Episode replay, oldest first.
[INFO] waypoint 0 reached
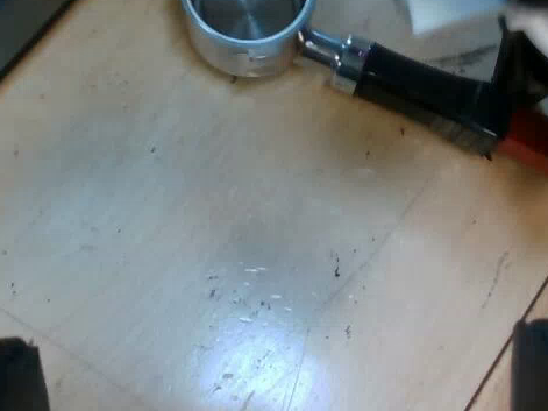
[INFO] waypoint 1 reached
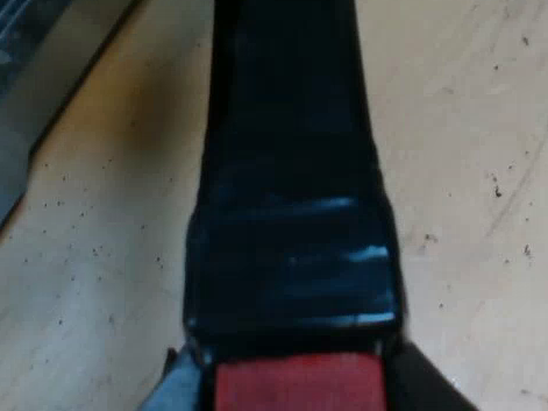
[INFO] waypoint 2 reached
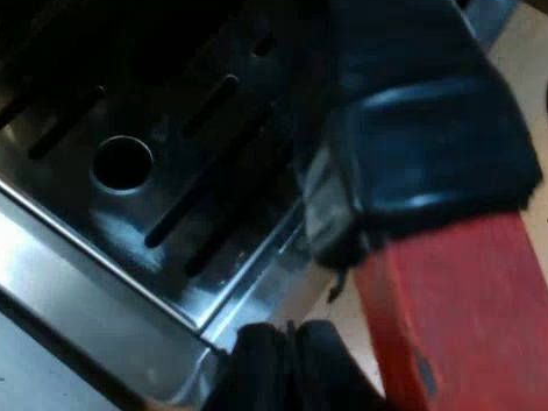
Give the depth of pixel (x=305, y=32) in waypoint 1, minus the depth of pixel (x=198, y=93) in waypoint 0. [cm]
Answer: -23.6 centimetres
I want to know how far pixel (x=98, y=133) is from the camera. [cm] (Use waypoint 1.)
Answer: 28.7 centimetres
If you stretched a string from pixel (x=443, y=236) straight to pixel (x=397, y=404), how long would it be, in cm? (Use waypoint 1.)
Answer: 20.0 centimetres
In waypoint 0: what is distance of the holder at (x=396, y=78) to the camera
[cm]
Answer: 31.5 centimetres
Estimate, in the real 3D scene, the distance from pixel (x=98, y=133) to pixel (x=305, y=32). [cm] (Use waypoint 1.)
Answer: 20.3 centimetres
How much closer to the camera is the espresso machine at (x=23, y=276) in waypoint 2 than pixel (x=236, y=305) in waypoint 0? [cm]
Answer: 9.6 centimetres
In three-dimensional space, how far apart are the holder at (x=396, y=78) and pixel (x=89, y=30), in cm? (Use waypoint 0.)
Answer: 14.5 centimetres
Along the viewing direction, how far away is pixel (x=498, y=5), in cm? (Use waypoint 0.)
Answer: 19.7 centimetres
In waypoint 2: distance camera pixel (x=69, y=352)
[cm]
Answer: 21.1 centimetres
